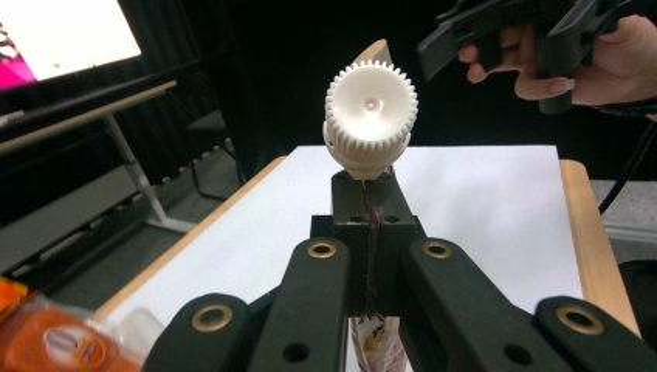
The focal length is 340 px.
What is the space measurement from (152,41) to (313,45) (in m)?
1.43

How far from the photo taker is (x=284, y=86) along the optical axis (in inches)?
59.11

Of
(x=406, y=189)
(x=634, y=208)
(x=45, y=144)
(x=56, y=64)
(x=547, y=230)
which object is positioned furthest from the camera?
(x=45, y=144)

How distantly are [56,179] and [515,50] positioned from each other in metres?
1.95

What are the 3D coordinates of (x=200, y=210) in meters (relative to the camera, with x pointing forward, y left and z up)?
(1.939, 0.737, -0.135)

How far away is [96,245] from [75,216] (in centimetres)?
33.5

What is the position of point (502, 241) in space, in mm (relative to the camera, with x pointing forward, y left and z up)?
(394, -205, -64)

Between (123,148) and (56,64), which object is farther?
(123,148)

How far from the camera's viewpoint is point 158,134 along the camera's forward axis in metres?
2.28

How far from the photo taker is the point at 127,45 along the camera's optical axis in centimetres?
151.8

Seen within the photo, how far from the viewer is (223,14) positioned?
4.614 ft

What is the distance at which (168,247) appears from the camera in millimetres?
1666

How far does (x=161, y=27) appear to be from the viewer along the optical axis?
7.303ft

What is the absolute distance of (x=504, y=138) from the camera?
3.892 ft

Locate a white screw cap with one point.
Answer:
[371,123]

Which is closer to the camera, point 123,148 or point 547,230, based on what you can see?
point 547,230

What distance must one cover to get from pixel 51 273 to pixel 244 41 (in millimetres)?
1482

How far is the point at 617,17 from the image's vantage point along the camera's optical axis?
0.18 meters
